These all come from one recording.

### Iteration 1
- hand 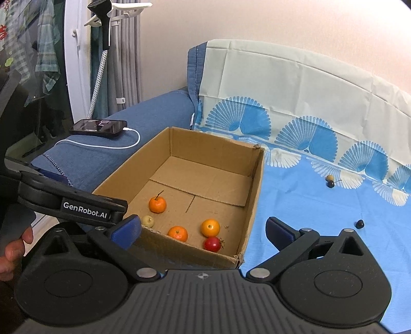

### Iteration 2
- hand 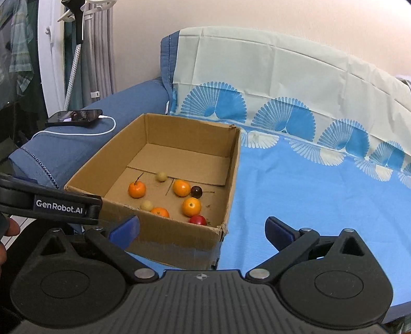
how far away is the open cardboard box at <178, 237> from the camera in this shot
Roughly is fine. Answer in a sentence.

The distance from the camera to the open cardboard box at <178, 237> is 27 cm.

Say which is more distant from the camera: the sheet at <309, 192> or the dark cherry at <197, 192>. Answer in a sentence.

Comparing the dark cherry at <197, 192> and the sheet at <309, 192>, the more distant object is the sheet.

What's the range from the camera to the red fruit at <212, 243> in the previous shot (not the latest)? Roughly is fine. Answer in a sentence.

The range from the camera to the red fruit at <212, 243> in the previous shot (not the latest) is 34 cm.

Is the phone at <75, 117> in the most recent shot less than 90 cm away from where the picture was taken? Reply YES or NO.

YES

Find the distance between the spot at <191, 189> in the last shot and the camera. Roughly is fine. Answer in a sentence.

The picture puts the spot at <191, 189> in the last shot at a depth of 42 cm.

